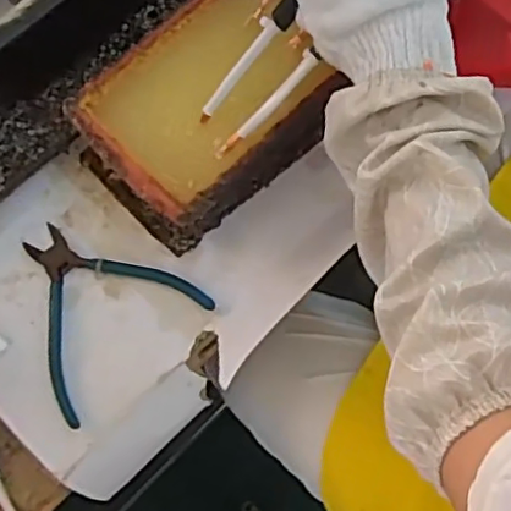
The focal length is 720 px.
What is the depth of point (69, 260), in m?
0.532
